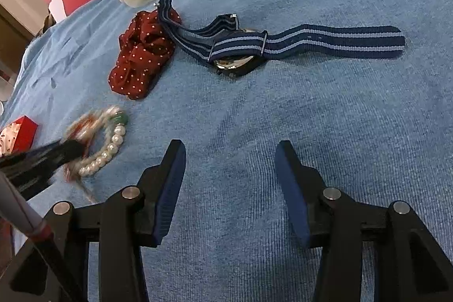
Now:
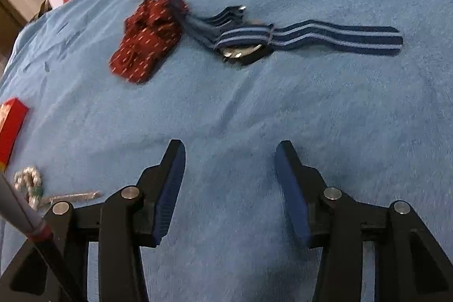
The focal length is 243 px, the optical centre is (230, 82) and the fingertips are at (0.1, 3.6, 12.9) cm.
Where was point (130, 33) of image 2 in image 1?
[124, 49]
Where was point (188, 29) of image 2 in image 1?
[180, 42]
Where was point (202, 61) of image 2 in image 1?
[197, 75]
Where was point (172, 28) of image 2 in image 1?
[165, 42]
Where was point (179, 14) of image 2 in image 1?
[169, 28]
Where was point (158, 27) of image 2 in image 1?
[151, 42]
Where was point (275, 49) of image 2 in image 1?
[268, 58]
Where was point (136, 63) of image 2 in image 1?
[133, 79]
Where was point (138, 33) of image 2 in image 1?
[132, 49]
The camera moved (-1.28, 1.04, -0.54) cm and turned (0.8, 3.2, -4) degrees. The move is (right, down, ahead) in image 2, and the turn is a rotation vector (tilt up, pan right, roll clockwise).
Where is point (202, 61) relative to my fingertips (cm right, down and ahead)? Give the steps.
Match in image 1: (197, 75)
Lens distortion: small
With the camera's turn undone = (197, 75) rotated by (-0.8, -3.2, 4) degrees = (184, 76)
Parallax in x = 184 - 202 = -18 px
Pixels from centre = 184 - 230 = -46 px
Depth = (focal length × move right - pixels from centre × move ahead) / parallax = (243 × (-1.28) - (-46) × (-0.54)) / (-18) = (-311.04 - 24.84) / (-18) = -335.88 / (-18) = 18.7 cm
Right of the camera = (x - centre x) × depth / focal length = (202 - 230) × 18.7 / 243 = -2.2 cm
Down from the camera = (y - centre y) × depth / focal length = (61 - 82) × 18.7 / 243 = -1.6 cm
Offset = (right, down, depth) - fingertips = (-2.2, -1.6, 18.7) - (0.1, 3.6, 12.9) = (-2.3, -5.2, 5.8) cm
Between the fingers? no
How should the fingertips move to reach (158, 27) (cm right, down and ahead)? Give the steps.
Match in image 1: (151, 42)
Lens distortion: small
With the camera's turn undone = (151, 42) rotated by (-0.8, -3.2, 4) degrees = (139, 39)
Parallax in x = 139 - 158 = -19 px
Pixels from centre = 139 - 230 = -91 px
Depth = (focal length × move right - pixels from centre × move ahead) / parallax = (243 × (-1.28) - (-91) × (-0.54)) / (-19) = (-311.04 - 49.14) / (-19) = -360.18 / (-19) = 19.0 cm
Right of the camera ≈ -5.8 cm
Down from the camera ≈ -4.6 cm
Offset = (right, down, depth) - fingertips = (-5.8, -4.6, 19.0) - (0.1, 3.6, 12.9) = (-5.9, -8.2, 6.1) cm
Between the fingers? no
